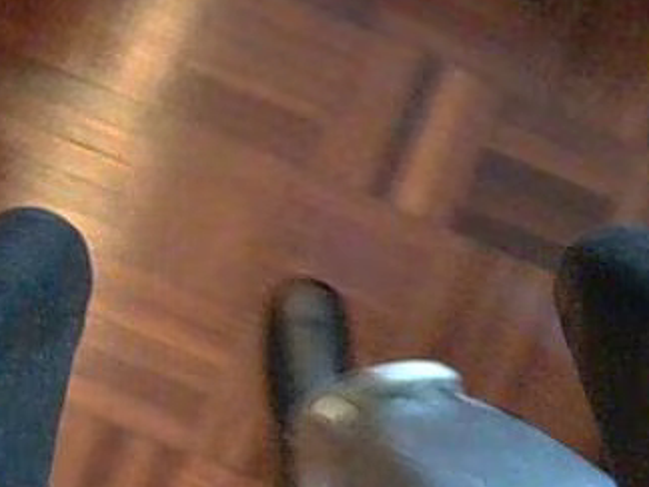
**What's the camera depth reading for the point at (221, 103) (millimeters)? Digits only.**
649

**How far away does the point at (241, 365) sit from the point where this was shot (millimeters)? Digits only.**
665

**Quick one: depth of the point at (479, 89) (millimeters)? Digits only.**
669

